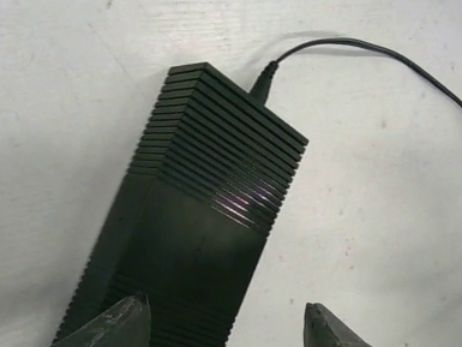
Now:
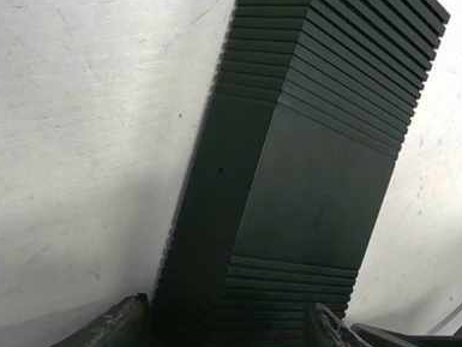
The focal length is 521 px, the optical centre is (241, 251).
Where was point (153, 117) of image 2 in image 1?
[103, 203]
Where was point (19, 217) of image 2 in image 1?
[16, 266]
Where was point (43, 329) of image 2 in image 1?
[32, 340]
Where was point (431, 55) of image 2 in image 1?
[305, 150]
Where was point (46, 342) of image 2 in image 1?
out of view
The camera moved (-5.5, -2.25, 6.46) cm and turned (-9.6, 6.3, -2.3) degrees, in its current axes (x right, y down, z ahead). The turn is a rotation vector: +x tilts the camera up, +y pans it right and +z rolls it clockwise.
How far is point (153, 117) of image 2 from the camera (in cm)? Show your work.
In image 1: (103, 203)
Lens distortion: small
With the camera's turn undone = (103, 203) rotated by (9.6, -6.3, 2.3) degrees = (38, 102)
Parallax in x = 38 - 153 = -115 px
Pixels from centre = 38 - 241 = -203 px
Depth = (focal length · move right - pixels from centre · move ahead) / parallax = (521 · (-5.5) - (-203) · 6.46) / (-115) = (-2865.5 - (-1311.38)) / (-115) = -1554.12 / (-115) = 13.5 cm
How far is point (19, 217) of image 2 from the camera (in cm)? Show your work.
In image 1: (16, 266)
Lens distortion: small
With the camera's turn undone = (16, 266) rotated by (9.6, -6.3, 2.3) degrees = (-57, 166)
Parallax in x = -57 - 19 = -76 px
Pixels from centre = -57 - 241 = -298 px
Depth = (focal length · move right - pixels from centre · move ahead) / parallax = (521 · (-5.5) - (-298) · 6.46) / (-76) = (-2865.5 - (-1925.08)) / (-76) = -940.42 / (-76) = 12.4 cm
